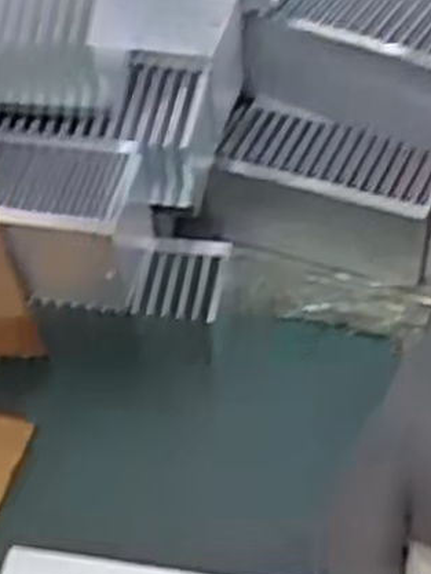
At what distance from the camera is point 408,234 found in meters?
0.518

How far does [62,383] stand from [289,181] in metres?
0.153

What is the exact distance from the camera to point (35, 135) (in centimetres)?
46.2

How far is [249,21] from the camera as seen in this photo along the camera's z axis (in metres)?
0.516

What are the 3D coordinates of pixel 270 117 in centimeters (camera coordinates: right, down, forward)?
(2.9, -8.8, 53.4)

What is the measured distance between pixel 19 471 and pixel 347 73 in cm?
28.1

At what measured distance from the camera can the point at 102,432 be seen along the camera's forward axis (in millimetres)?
457

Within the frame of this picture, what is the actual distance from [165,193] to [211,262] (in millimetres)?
42

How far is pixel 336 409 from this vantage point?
461 millimetres

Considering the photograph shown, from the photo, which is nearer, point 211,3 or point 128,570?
point 128,570

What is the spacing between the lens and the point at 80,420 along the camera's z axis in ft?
1.509

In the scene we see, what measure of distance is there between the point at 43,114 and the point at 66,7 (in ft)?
0.166

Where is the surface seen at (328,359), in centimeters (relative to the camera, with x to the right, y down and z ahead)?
(5.6, 3.6, 47.9)

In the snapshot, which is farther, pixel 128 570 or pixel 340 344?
pixel 340 344

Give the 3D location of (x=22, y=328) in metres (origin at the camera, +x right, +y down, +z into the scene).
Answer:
(-0.092, 0.020, 0.462)

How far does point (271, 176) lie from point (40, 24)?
132mm

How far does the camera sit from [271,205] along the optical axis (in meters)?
0.511

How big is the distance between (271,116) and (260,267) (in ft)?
0.263

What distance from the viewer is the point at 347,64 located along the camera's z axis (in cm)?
55.3

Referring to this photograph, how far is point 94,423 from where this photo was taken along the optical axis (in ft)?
1.507
